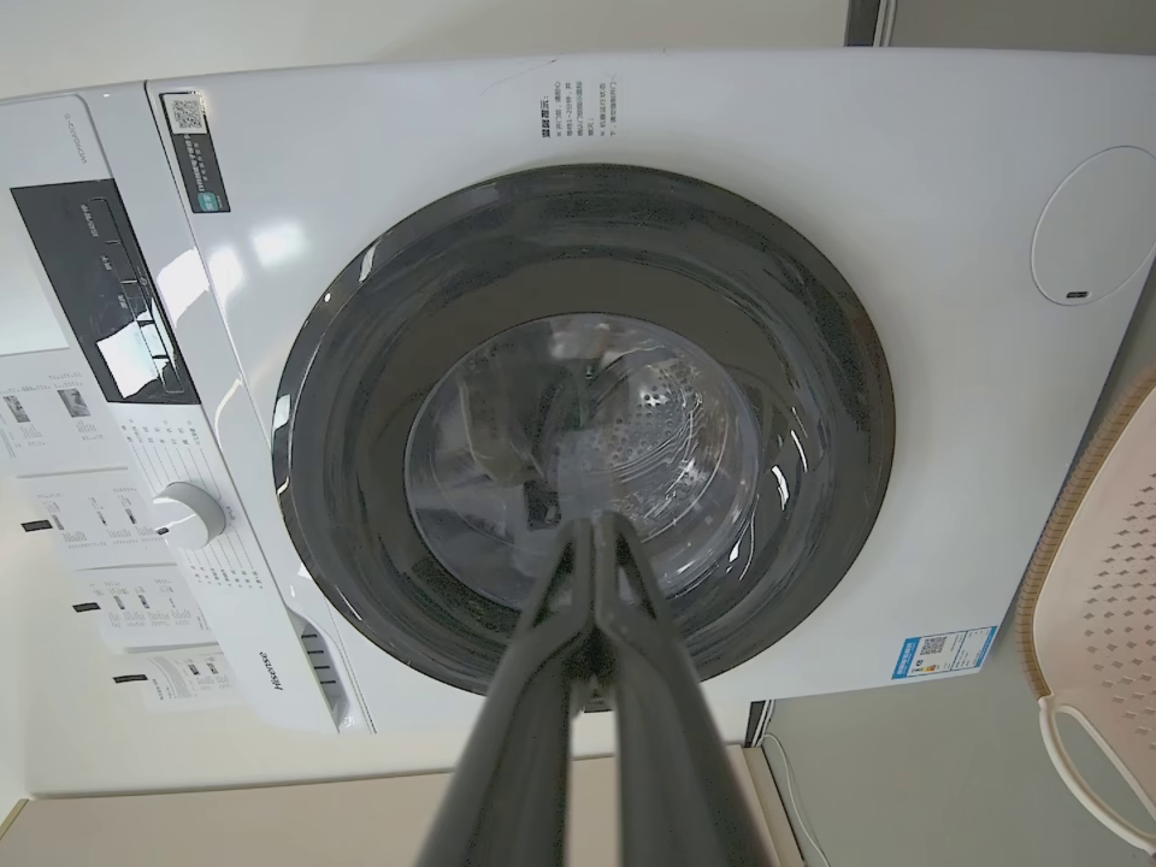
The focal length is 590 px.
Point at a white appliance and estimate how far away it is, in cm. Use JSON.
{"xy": [844, 230], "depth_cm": 43.5}
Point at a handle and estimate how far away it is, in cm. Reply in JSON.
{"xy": [1057, 750], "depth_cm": 42.3}
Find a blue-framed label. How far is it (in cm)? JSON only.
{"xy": [951, 652], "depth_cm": 69.1}
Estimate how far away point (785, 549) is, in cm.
55.3
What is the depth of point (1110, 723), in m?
0.428
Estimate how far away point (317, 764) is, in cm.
167.8
